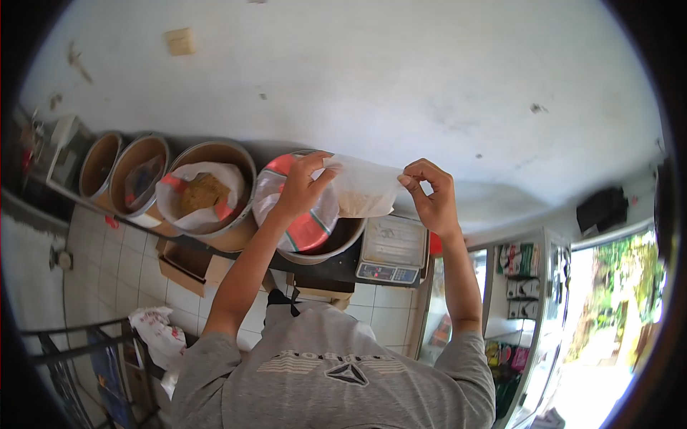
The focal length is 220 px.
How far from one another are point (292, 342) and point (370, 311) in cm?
125.7

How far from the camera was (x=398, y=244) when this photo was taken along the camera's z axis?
1040 millimetres

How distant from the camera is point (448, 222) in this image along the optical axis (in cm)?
29.5

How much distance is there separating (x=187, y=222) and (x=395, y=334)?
154.0 centimetres

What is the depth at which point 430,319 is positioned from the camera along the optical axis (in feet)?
4.31

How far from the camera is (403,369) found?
0.25 meters

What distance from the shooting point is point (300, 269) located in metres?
1.07

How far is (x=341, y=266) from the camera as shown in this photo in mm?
1100

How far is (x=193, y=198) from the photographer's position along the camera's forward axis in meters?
0.76

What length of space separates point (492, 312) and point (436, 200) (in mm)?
948

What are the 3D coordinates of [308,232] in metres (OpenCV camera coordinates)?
(-0.085, 0.056, 0.655)

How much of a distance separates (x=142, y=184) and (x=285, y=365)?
3.870 feet

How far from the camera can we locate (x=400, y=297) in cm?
151.0

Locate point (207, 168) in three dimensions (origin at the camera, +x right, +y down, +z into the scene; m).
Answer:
(-0.430, -0.153, 0.628)

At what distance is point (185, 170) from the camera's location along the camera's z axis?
62.2 centimetres

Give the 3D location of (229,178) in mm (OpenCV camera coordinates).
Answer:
(-346, -113, 641)
